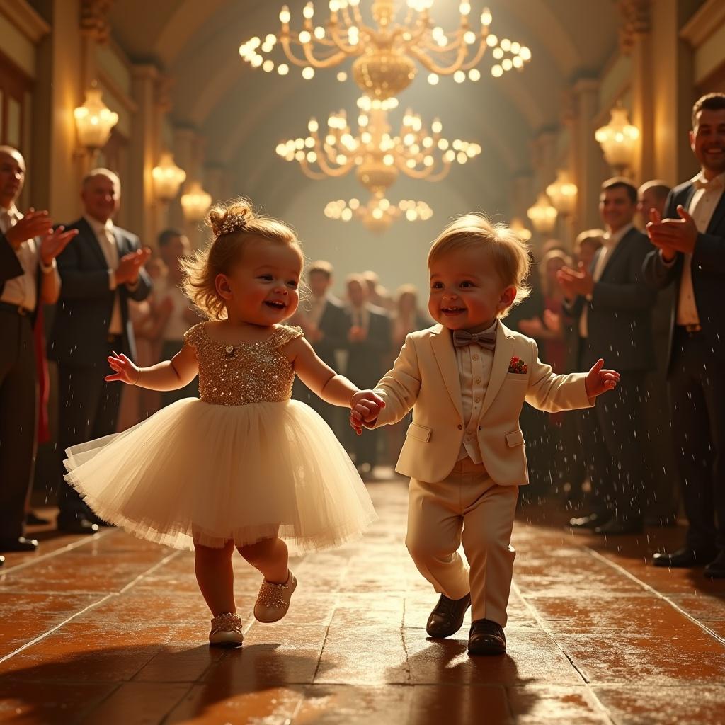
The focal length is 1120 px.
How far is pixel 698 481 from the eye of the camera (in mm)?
4703

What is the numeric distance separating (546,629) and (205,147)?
16.6 meters

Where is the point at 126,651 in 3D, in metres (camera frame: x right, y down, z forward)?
(-0.63, 0.77, 2.97)

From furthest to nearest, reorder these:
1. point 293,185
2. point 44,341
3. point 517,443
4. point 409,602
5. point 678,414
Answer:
point 293,185 → point 44,341 → point 678,414 → point 409,602 → point 517,443

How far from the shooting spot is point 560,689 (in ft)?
8.39

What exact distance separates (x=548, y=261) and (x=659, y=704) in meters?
5.90

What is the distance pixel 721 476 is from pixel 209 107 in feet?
44.1

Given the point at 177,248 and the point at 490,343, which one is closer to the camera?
the point at 490,343

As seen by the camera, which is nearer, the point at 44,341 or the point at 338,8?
the point at 44,341

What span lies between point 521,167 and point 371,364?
10803 mm

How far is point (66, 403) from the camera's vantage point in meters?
6.09

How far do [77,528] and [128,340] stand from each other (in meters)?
1.10

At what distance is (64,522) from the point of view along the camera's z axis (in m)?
5.91

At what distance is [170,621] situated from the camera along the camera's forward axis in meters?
3.39

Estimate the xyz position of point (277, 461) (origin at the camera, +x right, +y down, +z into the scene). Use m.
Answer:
(-0.23, 0.26, 2.97)

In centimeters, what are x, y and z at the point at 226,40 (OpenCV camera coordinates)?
(-187, -444, 1541)

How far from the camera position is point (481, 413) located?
3.08 m

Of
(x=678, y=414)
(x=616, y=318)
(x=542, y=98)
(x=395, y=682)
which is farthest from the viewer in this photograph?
(x=542, y=98)

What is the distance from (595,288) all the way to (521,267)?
2.64 m

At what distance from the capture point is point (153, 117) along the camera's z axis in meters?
13.3

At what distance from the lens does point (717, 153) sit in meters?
4.57

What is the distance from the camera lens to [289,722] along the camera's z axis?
7.49 ft

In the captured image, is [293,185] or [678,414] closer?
[678,414]
